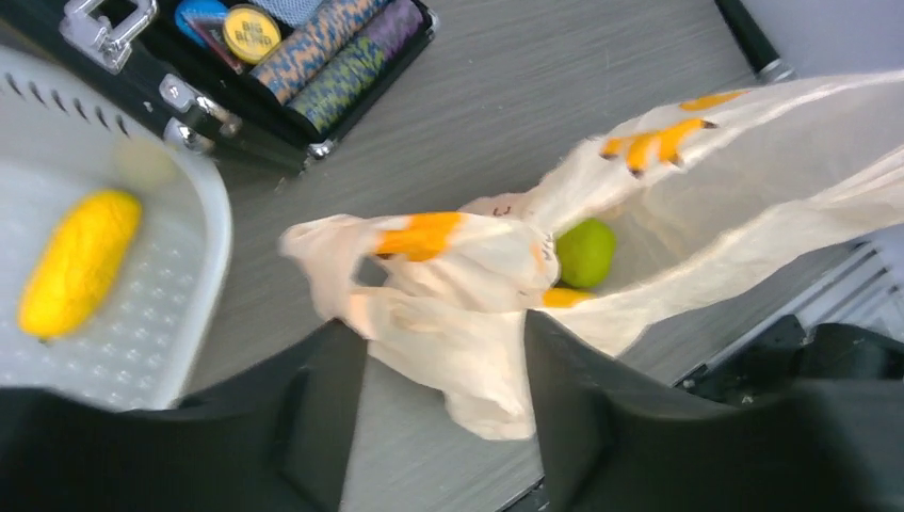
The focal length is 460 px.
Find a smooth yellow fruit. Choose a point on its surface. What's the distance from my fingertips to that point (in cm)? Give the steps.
Where the fingertips would meet: pixel (441, 314), depth ~ 14.9 cm
Smooth yellow fruit: pixel (74, 276), depth ~ 33.7 cm
Forward = object depth - fingertip depth = 33.7 - 14.9 = 18.8 cm
Right of the fingertips ~ -27.7 cm
Down from the fingertips ~ -0.4 cm
Straight-line distance = sqrt(forward**2 + right**2 + down**2) = sqrt(18.8**2 + (-27.7)**2 + (-0.4)**2) = 33.5 cm
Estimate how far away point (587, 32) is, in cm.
59.2
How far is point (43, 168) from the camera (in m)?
0.374
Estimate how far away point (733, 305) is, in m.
0.570
